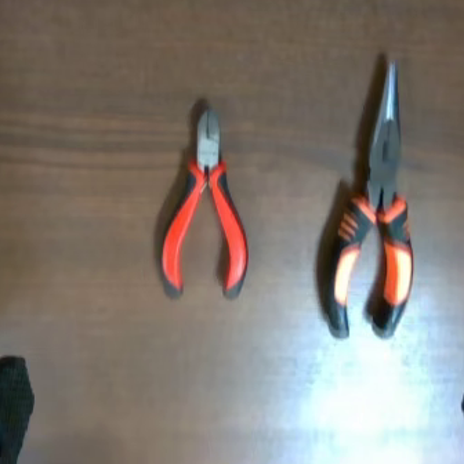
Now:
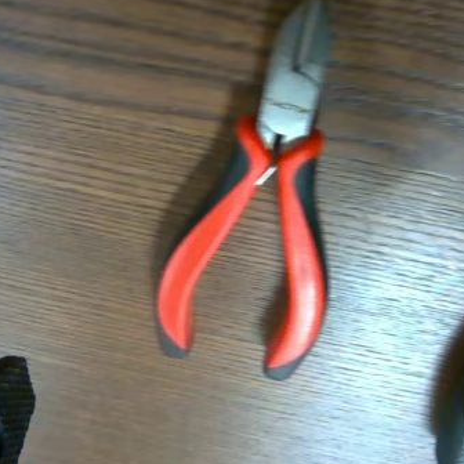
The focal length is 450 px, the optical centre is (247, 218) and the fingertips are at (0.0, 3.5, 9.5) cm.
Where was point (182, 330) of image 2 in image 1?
[177, 280]
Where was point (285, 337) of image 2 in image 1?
[230, 270]
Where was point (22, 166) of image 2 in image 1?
[81, 209]
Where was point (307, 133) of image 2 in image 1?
[218, 163]
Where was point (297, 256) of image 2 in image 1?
[226, 222]
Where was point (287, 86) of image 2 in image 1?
[206, 144]
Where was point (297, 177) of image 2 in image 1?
[219, 184]
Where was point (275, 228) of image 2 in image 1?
[214, 216]
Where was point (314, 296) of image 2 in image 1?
[241, 245]
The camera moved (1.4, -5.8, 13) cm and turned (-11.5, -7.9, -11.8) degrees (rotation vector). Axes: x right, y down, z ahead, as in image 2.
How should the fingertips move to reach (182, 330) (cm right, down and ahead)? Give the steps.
Match in image 1: (177, 280)
Lens distortion: small
Without the rotation = (177, 280) rotated by (11.5, 7.9, 11.8) degrees = (238, 181)
Disparity in y = 181 - 330 = -149 px
Pixels from centre = 181 - 218 = -37 px
Depth = (focal length × move down - pixels from centre × move ahead) / disparity = (450 × (-5.8) - (-37) × 13) / (-149) = (-2610 - (-481)) / (-149) = -2129 / (-149) = 14.3 cm
Right of the camera = (x - centre x) × depth / focal length = (182 - 247) × 14.3 / 450 = -2.1 cm
Down from the camera = (y - centre y) × depth / focal length = (330 - 218) × 14.3 / 450 = 3.6 cm
From the fingertips = (right, down, depth) - fingertips = (-2.1, 3.6, 14.3) - (0.0, 3.5, 9.5) = (-2.1, 0.1, 4.8) cm
Between the fingers? no
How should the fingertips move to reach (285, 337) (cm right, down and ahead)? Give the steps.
Match in image 1: (230, 270)
Lens distortion: small
Without the rotation = (230, 270) rotated by (11.5, 7.9, 11.8) degrees = (291, 182)
Disparity in y = 182 - 337 = -155 px
Pixels from centre = 182 - 218 = -36 px
Depth = (focal length × move down - pixels from centre × move ahead) / disparity = (450 × (-5.8) - (-36) × 13) / (-155) = (-2610 - (-468)) / (-155) = -2142 / (-155) = 13.8 cm
Right of the camera = (x - centre x) × depth / focal length = (285 - 247) × 13.8 / 450 = 1.2 cm
Down from the camera = (y - centre y) × depth / focal length = (337 - 218) × 13.8 / 450 = 3.6 cm
From the fingertips = (right, down, depth) - fingertips = (1.2, 3.6, 13.8) - (0.0, 3.5, 9.5) = (1.2, 0.1, 4.3) cm
Between the fingers? no
